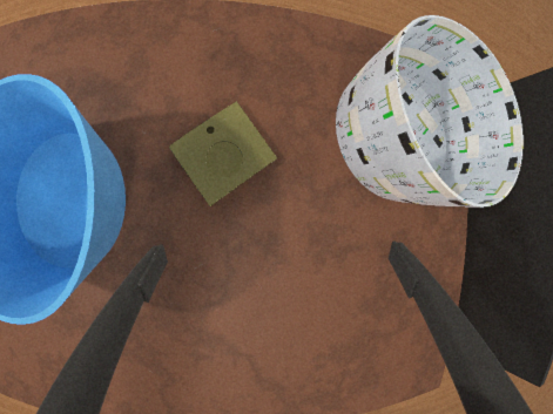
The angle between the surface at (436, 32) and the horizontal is 89°.
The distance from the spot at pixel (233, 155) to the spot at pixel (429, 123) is 26 cm.
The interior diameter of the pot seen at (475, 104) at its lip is 18 cm.
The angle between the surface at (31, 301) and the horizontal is 82°.
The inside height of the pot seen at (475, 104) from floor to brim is 12 cm.
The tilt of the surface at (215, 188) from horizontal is 0°.
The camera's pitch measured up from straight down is 12°.
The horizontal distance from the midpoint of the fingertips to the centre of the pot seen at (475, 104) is 21 cm.
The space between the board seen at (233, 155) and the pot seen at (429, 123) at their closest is 7 cm.
